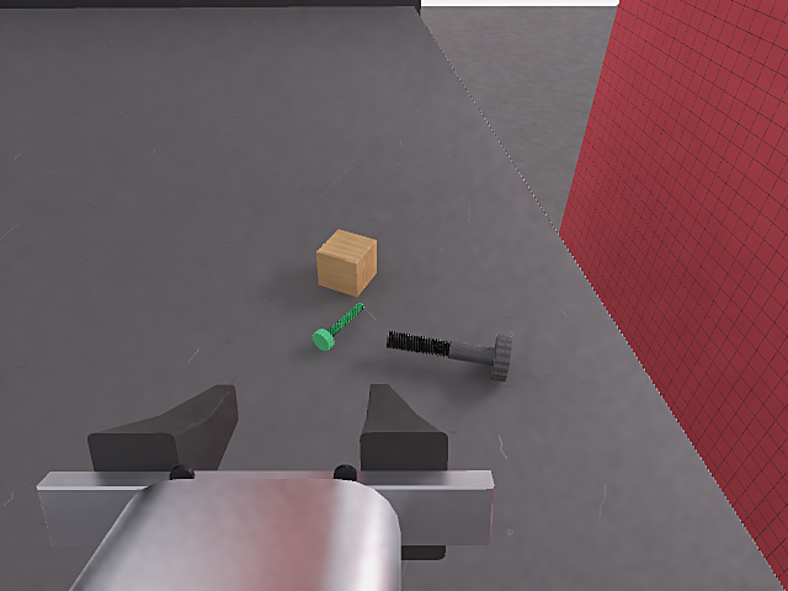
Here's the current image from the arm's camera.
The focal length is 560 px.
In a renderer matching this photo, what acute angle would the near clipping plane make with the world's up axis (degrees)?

40°

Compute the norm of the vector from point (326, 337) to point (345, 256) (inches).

2.1 inches

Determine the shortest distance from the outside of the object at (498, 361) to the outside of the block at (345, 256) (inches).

1.8 inches

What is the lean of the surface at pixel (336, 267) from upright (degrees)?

0°

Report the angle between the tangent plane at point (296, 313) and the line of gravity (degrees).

90°

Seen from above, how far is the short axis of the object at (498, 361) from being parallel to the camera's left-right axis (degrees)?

80°

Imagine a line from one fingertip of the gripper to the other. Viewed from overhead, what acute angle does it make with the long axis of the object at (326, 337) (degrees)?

56°

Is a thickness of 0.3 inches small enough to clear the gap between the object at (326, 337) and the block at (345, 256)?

yes

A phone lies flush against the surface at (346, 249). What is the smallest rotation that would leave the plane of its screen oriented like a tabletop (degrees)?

0°

